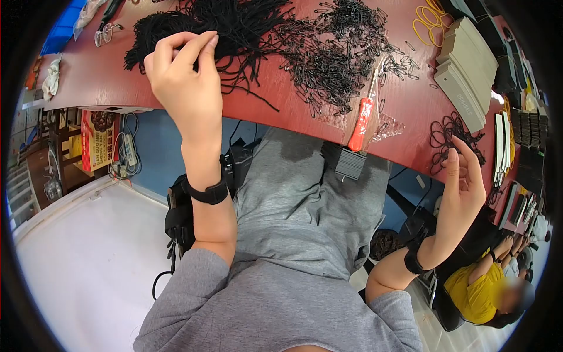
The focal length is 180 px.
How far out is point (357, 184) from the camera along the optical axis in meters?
0.409

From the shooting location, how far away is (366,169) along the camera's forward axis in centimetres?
40.9

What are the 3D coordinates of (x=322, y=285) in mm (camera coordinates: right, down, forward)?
(63, 168, 248)

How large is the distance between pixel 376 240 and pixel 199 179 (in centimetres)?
110.2

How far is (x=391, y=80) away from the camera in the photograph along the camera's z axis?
16.9cm

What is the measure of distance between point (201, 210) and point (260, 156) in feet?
0.722

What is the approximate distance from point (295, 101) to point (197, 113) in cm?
10.5

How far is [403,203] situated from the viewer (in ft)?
1.265

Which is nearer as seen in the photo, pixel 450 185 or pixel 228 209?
pixel 450 185

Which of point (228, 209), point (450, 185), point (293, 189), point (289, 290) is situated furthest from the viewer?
point (293, 189)

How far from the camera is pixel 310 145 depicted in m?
0.403

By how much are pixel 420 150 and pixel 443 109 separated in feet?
0.271

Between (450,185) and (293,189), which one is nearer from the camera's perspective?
(450,185)

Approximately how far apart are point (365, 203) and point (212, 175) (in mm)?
349

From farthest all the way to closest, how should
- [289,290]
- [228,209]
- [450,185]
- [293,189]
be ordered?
[293,189] > [228,209] > [289,290] > [450,185]

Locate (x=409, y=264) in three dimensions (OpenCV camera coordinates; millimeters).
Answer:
(201, 135, 211)

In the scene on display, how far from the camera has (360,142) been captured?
0.637ft

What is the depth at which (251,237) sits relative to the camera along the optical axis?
0.383m

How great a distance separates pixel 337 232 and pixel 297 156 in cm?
20.7

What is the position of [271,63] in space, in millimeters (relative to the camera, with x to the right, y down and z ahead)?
(-13, -133, 175)

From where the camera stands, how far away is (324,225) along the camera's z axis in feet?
1.299

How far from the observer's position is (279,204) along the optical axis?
40.1 cm

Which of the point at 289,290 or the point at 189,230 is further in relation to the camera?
the point at 189,230
